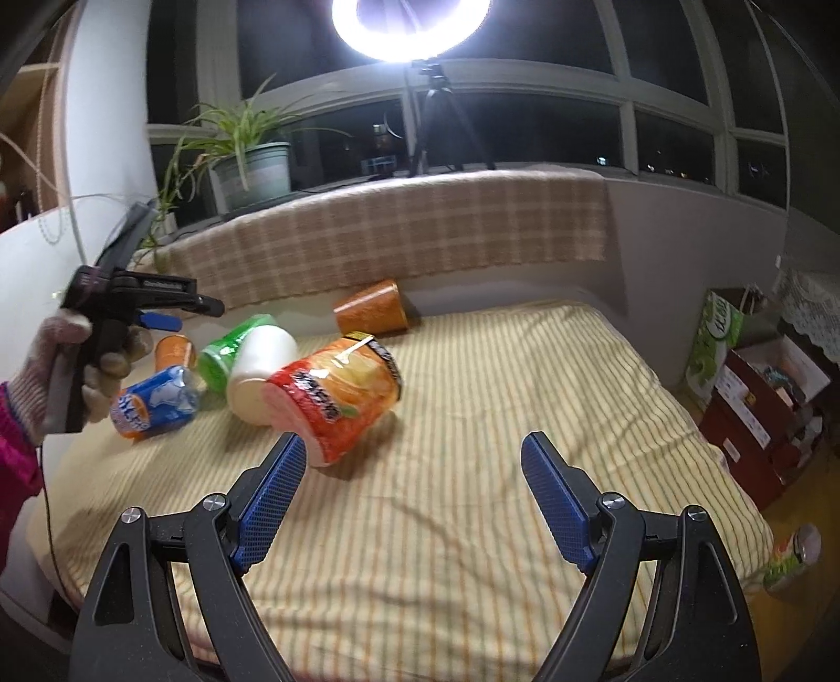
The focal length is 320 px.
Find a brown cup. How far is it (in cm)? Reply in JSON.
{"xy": [374, 311], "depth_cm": 38.9}
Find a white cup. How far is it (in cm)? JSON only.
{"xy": [266, 349], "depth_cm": 29.8}
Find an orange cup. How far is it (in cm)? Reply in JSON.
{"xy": [176, 349], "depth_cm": 36.6}
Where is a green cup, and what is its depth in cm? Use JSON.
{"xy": [217, 358], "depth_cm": 32.2}
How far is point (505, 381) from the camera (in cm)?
30.2
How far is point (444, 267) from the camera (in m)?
0.418
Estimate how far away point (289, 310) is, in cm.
44.7
